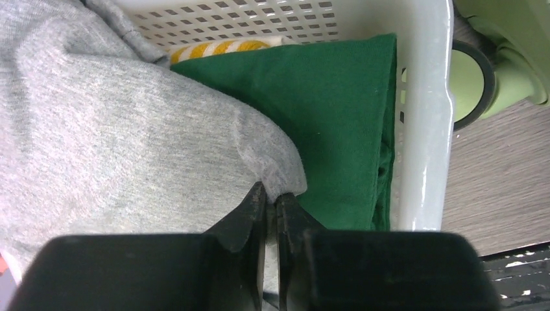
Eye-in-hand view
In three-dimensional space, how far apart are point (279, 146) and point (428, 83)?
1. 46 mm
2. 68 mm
2. 68 mm
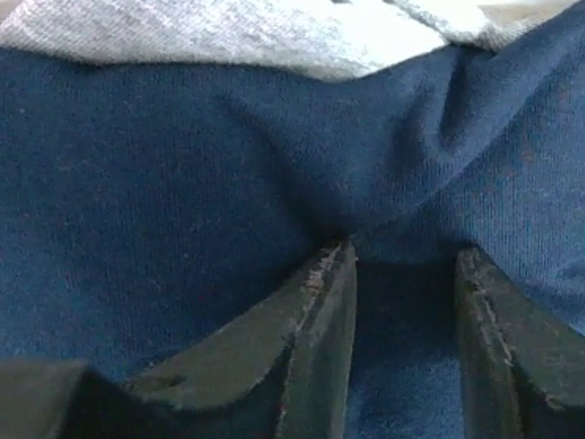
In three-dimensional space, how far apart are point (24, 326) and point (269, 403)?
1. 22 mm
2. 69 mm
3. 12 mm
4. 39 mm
2. 69 mm
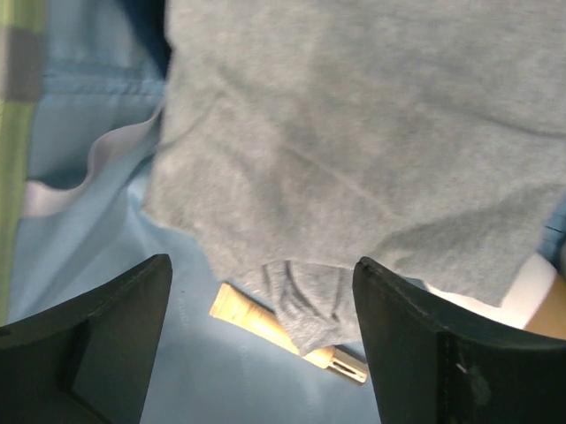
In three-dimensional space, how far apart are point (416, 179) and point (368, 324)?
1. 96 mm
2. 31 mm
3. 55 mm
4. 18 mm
1. 96 mm
